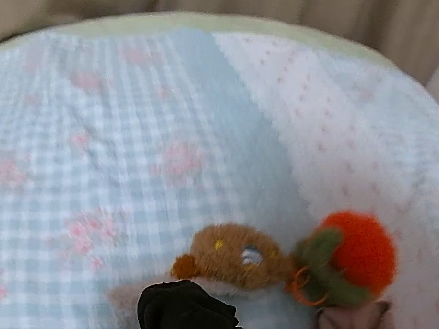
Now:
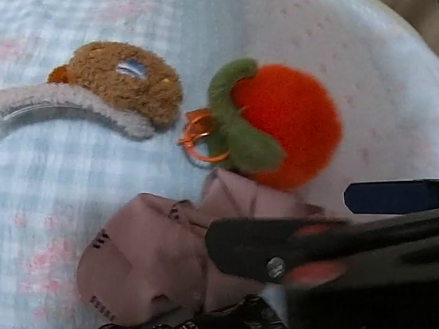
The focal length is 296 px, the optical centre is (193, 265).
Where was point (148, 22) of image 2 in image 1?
[210, 173]
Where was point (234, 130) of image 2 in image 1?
[338, 289]
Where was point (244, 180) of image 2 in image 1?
[342, 311]
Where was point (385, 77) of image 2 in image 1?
[387, 142]
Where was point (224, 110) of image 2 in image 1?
[328, 274]
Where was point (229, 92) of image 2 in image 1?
[331, 262]
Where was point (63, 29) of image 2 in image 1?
[141, 199]
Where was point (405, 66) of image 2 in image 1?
[394, 114]
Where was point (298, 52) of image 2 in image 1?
[327, 159]
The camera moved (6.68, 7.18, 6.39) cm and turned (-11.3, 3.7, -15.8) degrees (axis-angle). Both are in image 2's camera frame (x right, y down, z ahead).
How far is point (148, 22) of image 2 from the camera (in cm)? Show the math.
Same point in image 1: (210, 173)
Lens distortion: too large to triangulate
Depth ≈ 18.0 cm
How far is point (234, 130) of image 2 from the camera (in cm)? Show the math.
Same point in image 1: (338, 289)
Lens distortion: too large to triangulate
Depth ≈ 13.6 cm
